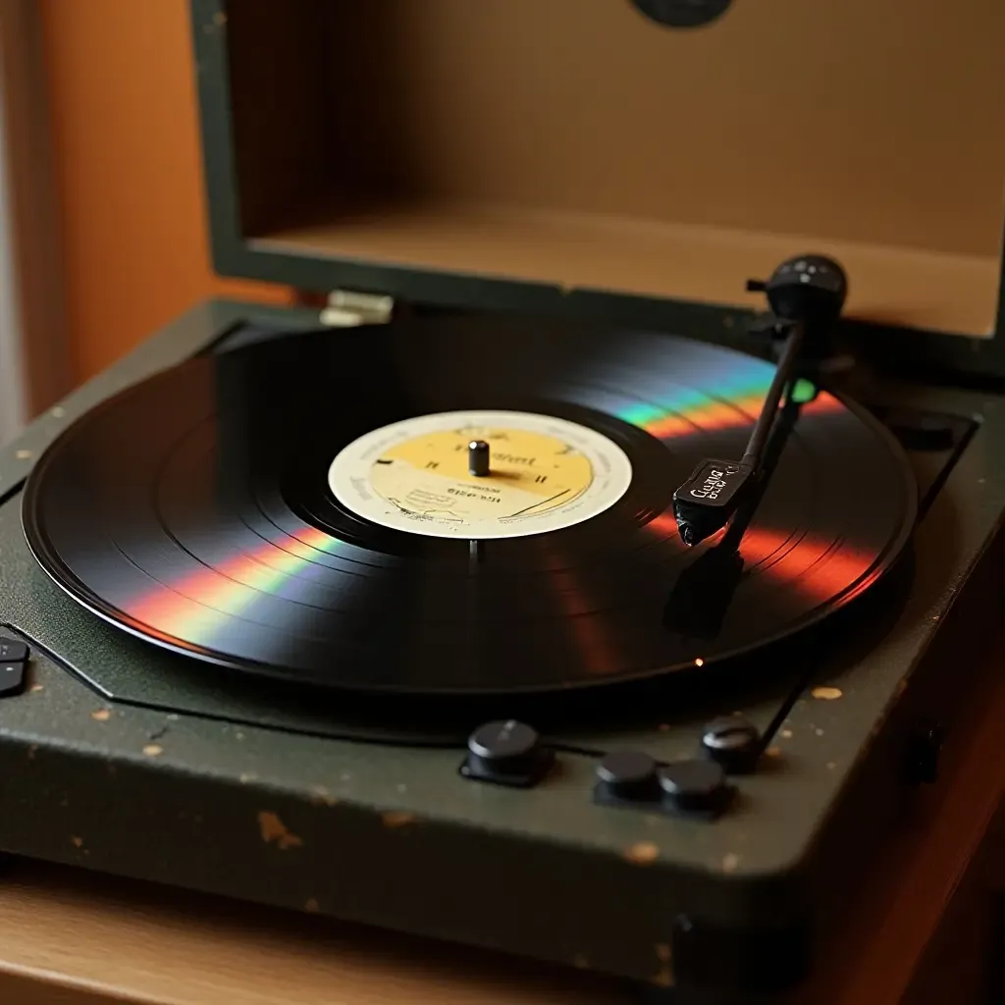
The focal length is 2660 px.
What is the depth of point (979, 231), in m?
1.03
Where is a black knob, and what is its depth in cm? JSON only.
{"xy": [506, 754], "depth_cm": 73.5}
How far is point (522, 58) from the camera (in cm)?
107.5
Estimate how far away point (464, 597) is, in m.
0.80
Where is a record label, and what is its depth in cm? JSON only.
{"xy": [492, 502], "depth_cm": 87.6}
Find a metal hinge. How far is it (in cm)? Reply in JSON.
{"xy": [356, 308], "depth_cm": 105.6}
